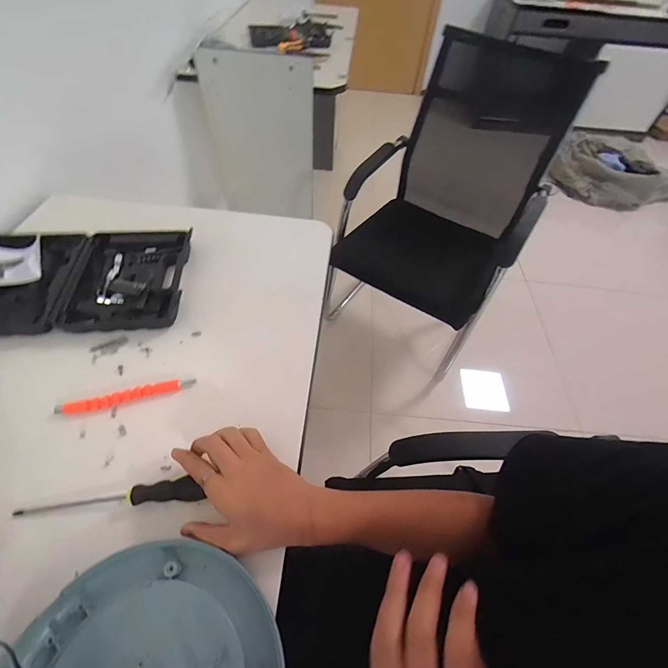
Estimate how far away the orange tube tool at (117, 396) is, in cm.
44.8
